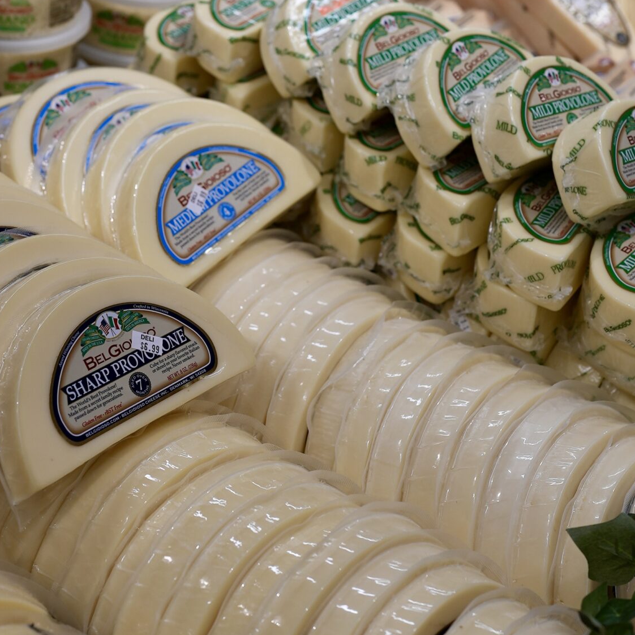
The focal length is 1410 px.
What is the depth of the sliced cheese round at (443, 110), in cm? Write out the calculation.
Edges: (510, 38), (418, 162)
Actual span ≈ 9.5 cm
Span in pixels = sqrt((510 - 418)^2 + (162 - 38)^2) = 154 px
Depth = focal length * actual span / span in pixels = 1410 * 9.5 / 154 = 87.0 cm
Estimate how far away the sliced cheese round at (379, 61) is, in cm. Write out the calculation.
Edges: (430, 11), (336, 126)
Actual span ≈ 11.3 cm
Span in pixels = sqrt((430 - 336)^2 + (126 - 11)^2) = 149 px
Depth = focal length * actual span / span in pixels = 1410 * 11.3 / 149 = 106.9 cm
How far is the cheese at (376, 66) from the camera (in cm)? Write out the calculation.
Edges: (430, 11), (336, 126)
Actual span ≈ 11.3 cm
Span in pixels = sqrt((430 - 336)^2 + (126 - 11)^2) = 149 px
Depth = focal length * actual span / span in pixels = 1410 * 11.3 / 149 = 106.9 cm
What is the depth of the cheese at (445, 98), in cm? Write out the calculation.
Edges: (511, 39), (414, 157)
Actual span ≈ 9.4 cm
Span in pixels = sqrt((511 - 414)^2 + (157 - 39)^2) = 153 px
Depth = focal length * actual span / span in pixels = 1410 * 9.4 / 153 = 86.6 cm
